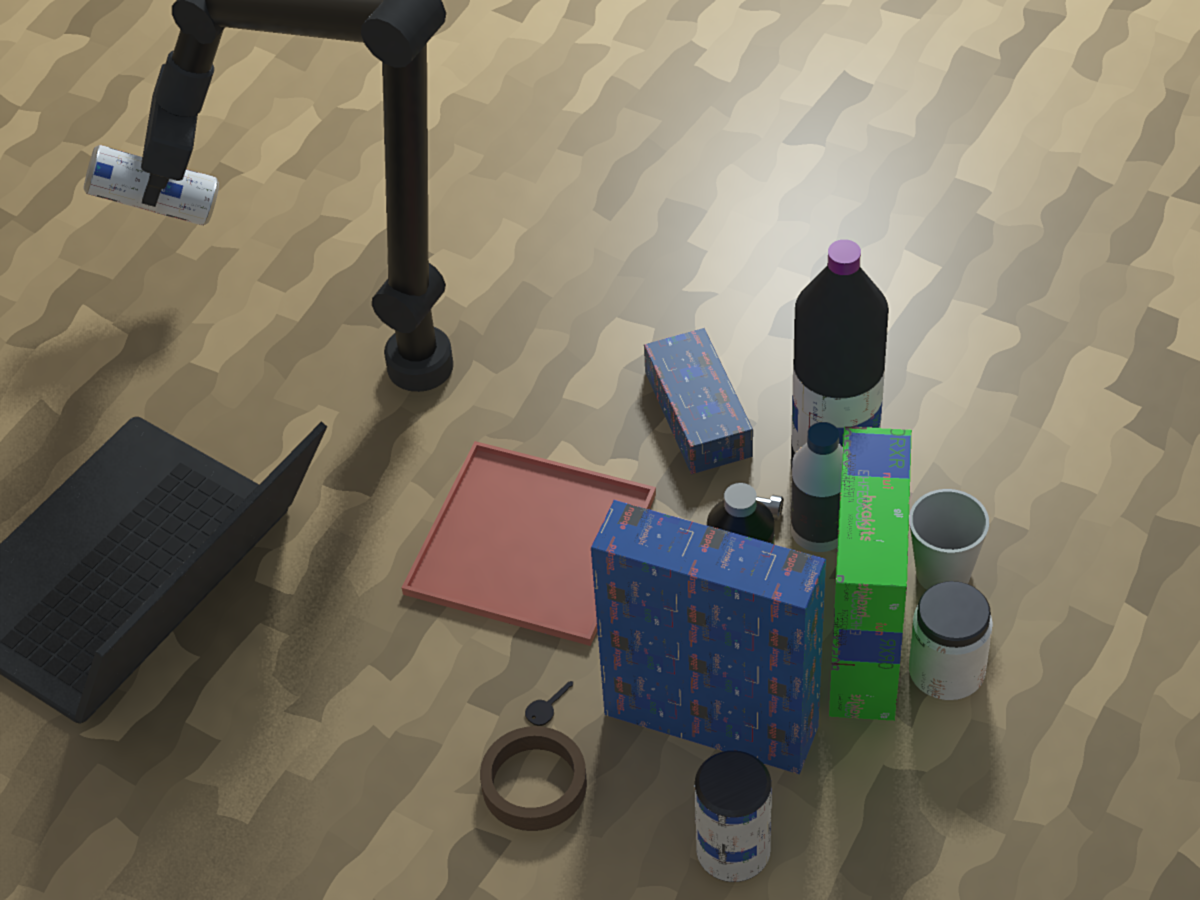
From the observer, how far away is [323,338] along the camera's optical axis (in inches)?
100.54

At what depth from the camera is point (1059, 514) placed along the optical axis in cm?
236.1

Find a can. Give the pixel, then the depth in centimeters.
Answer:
(733, 815), 203.0 centimeters

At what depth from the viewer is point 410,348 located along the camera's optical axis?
2.46 m

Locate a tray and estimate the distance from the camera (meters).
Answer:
(520, 541), 2.368 meters

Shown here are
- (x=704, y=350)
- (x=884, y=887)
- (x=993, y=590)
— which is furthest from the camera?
(x=704, y=350)

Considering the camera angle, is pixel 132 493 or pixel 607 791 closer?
pixel 607 791

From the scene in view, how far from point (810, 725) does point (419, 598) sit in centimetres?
41.4

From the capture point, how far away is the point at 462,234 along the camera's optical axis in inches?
103.98

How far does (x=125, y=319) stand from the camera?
8.479ft

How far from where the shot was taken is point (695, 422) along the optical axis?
2.40 m

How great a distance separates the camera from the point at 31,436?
2.49m

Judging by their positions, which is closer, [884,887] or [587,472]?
[884,887]

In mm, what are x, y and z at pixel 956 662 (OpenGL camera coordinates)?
(325, -194, -2176)

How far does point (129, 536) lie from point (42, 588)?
0.10m

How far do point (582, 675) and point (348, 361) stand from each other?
0.48 metres

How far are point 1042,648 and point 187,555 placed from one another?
83.8 centimetres

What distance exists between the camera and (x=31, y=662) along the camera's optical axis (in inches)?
90.27

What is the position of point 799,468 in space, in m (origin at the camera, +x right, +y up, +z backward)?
(0.190, -0.018, -2.272)
